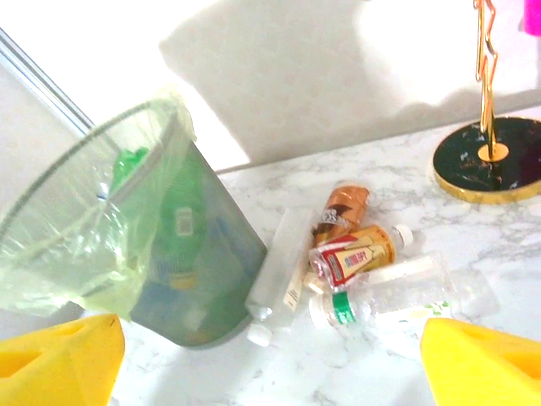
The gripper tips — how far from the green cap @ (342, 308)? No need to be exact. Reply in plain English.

The straight-line distance between the gripper tips and the green cap @ (342, 308) is 0.31 m.

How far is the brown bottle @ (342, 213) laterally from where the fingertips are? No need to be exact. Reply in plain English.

The horizontal offset in the image from the tool tip to the brown bottle @ (342, 213) is 0.10 m to the right.

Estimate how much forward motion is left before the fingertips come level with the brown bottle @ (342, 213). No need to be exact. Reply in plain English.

The brown bottle @ (342, 213) lies ahead of the gripper tips, along the gripper axis, by 0.35 m.

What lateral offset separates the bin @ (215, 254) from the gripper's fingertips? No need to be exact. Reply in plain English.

The side-to-side move that centers the gripper on the bin @ (215, 254) is 0.07 m to the left.

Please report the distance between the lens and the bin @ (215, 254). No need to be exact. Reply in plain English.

Measured from the camera, the bin @ (215, 254) is 0.42 m away.

